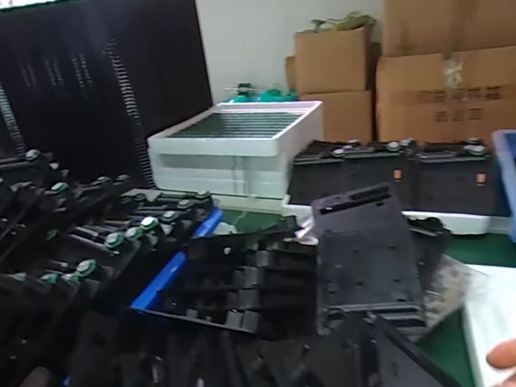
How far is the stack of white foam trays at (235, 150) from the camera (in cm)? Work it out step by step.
Opposite edges: (148, 139), (322, 139)
Physical size ≈ 39.6 cm
Size in pixels = 322 - 148 = 174 px
Focal length ≈ 410 px
Distance from the camera = focal length · physical size / size in pixels = 410 · 39.6 / 174 = 93.3 cm
